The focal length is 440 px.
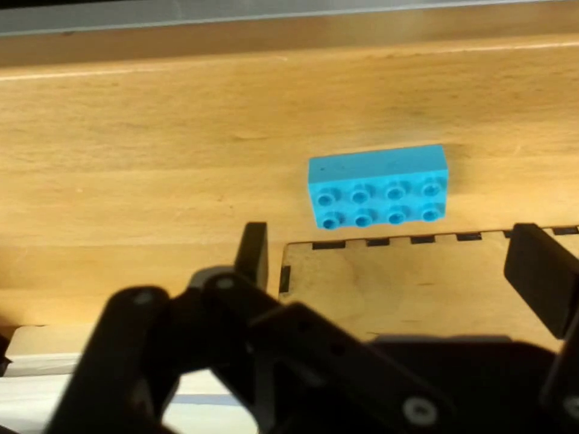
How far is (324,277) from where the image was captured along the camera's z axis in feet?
0.807

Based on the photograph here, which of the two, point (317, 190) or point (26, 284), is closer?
point (317, 190)

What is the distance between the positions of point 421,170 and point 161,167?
0.423ft

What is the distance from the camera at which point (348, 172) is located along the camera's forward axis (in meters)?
0.205

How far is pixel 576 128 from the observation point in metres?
0.194

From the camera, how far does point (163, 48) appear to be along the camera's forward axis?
19.7 centimetres

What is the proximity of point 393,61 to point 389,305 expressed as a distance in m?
0.121

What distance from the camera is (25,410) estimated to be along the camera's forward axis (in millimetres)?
334

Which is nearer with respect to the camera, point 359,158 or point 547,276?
point 547,276

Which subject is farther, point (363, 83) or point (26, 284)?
point (26, 284)

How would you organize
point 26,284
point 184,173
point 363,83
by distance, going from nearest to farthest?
1. point 363,83
2. point 184,173
3. point 26,284

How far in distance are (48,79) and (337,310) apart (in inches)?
6.79

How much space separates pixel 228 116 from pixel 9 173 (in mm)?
128

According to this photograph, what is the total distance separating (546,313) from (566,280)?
0.015 metres

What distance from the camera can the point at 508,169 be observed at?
0.213m

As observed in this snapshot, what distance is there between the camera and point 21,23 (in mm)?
235

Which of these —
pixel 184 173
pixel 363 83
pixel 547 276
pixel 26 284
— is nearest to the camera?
pixel 547 276

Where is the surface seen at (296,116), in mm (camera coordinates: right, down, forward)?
(3, -46, 201)

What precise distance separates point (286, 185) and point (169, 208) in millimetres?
69

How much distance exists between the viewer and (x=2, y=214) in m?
0.265

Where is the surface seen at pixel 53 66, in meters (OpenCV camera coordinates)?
(-0.101, -0.065, 0.196)

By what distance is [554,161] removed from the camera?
0.208 meters

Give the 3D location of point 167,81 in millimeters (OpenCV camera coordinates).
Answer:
(-52, -58, 193)
